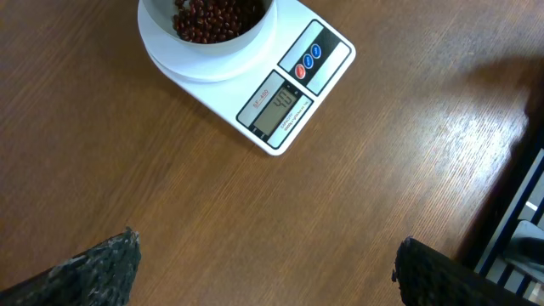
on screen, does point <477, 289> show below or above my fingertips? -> Below.
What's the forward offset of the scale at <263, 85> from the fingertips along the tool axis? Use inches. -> 8.8 in.
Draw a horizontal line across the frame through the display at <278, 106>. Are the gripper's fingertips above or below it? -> Below.
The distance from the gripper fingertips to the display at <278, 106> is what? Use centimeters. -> 21.5 cm.
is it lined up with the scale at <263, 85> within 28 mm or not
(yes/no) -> Yes.
